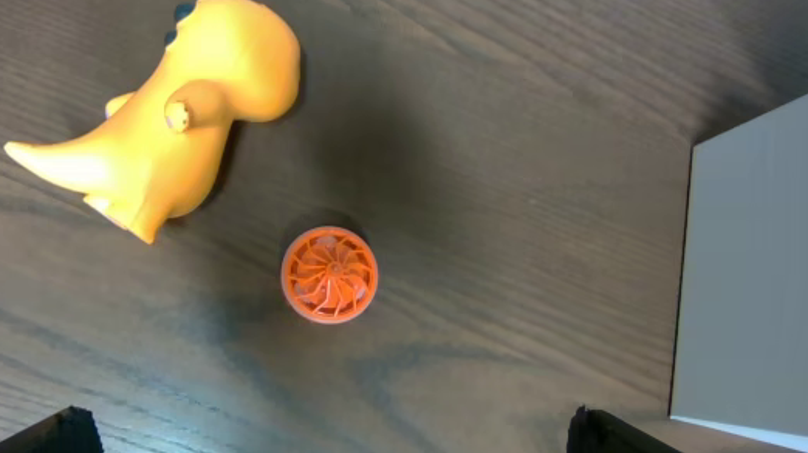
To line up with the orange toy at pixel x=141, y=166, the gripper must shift left.
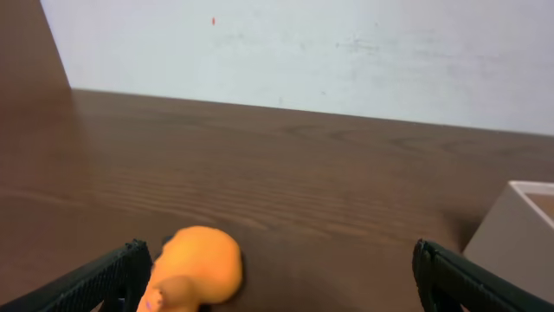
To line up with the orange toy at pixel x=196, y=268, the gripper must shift left.
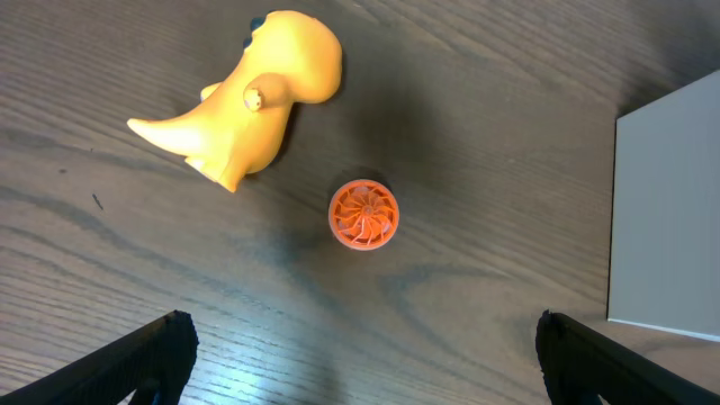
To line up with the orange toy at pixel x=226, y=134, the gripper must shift left.
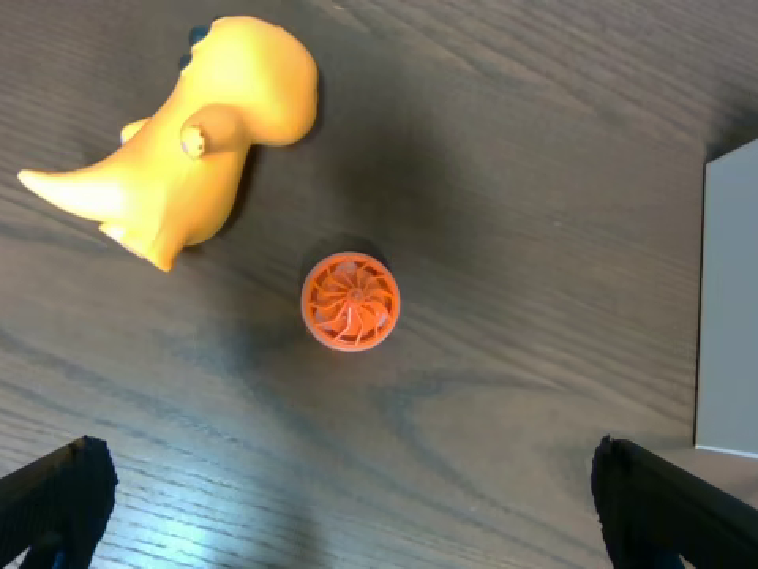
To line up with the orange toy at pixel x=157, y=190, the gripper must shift left.
